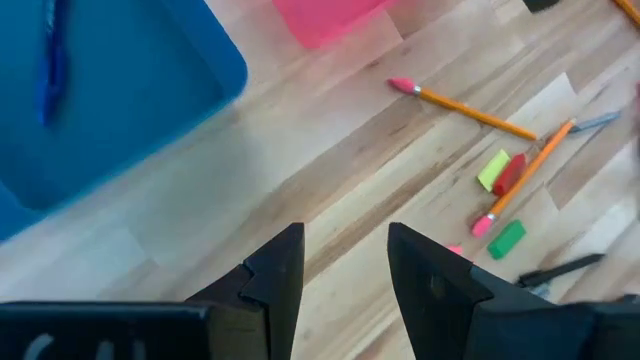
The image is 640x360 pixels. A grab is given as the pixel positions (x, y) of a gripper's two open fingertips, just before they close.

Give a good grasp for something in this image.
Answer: [[502, 151], [527, 187]]

